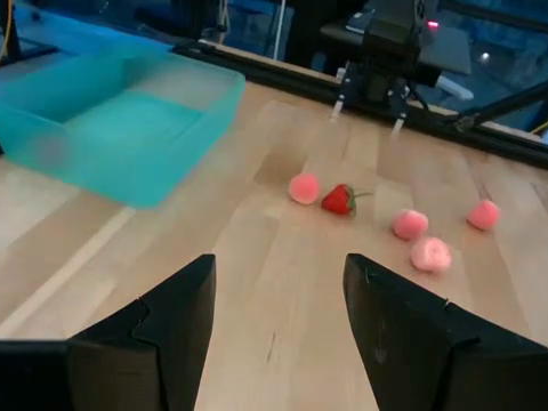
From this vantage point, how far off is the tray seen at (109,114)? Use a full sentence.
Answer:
In this image, the depth of the tray seen at (109,114) is roughly 46.3 centimetres.
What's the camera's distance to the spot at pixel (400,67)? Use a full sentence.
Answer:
From where the picture was taken, the spot at pixel (400,67) is about 61.4 centimetres away.
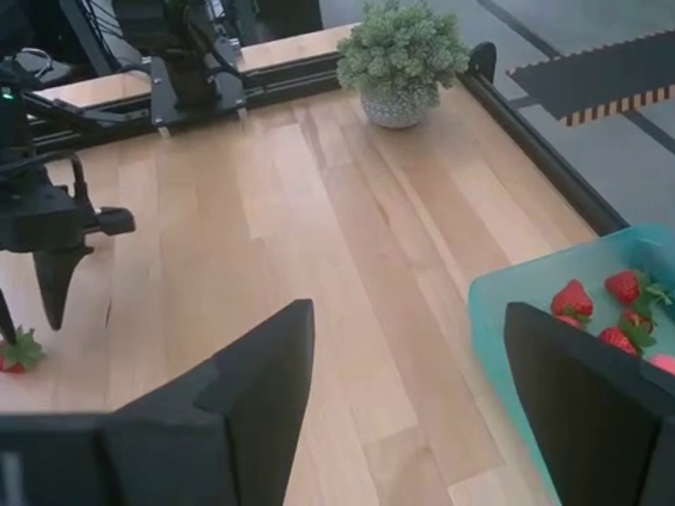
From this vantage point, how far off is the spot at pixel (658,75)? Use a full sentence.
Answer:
In this image, the depth of the spot at pixel (658,75) is roughly 216.7 centimetres.
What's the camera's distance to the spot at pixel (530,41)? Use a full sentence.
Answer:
From where the picture was taken, the spot at pixel (530,41) is about 251.7 centimetres away.
